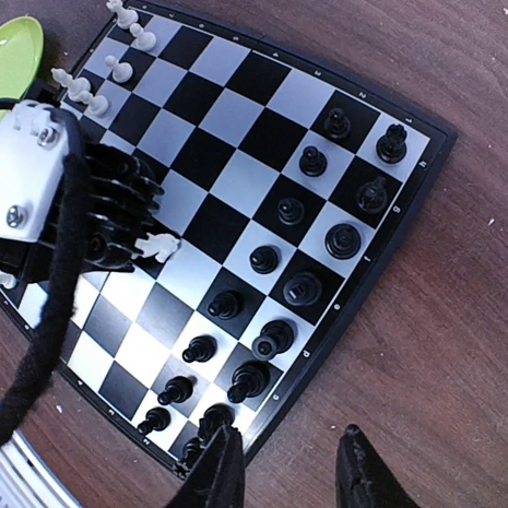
Right now, the board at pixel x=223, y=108 is 7.7 inches from the gripper tips.
Projected onto the approach axis, the distance from the fingertips to the pawn at pixel x=179, y=388 comes to 3.5 inches.
In the left-right direction, the pawn at pixel x=179, y=388 is displaced from the claw by 2.5 inches left.
